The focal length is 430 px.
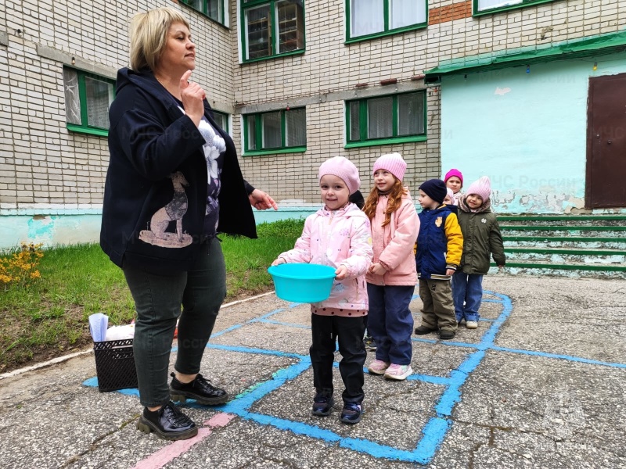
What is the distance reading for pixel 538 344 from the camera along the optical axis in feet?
12.5

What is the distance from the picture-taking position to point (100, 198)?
909 cm

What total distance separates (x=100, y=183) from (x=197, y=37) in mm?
5094

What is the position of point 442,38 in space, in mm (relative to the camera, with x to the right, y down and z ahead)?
(2970, -4496, 9969)

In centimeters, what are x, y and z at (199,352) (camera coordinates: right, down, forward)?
(-66, 68, 253)

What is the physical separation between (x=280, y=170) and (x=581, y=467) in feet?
35.8

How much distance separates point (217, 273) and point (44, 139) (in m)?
7.38

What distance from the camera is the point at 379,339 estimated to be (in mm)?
3283

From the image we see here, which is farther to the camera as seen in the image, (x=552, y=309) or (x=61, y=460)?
(x=552, y=309)

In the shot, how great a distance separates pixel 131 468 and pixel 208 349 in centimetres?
181

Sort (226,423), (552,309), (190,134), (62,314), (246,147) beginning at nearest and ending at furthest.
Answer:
(190,134) → (226,423) → (62,314) → (552,309) → (246,147)

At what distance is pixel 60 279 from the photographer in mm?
5293

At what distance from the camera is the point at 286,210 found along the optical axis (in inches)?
473

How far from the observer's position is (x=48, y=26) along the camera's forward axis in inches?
318

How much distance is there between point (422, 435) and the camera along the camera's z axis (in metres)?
2.27

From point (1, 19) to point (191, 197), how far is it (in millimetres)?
7745

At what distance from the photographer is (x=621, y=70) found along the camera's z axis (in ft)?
25.3

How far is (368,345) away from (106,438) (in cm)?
229

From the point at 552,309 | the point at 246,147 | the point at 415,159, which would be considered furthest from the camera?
the point at 246,147

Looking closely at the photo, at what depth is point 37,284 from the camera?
16.2 ft

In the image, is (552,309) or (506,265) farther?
(506,265)

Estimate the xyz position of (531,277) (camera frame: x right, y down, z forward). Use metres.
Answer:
(3.63, 0.71, 7.21)
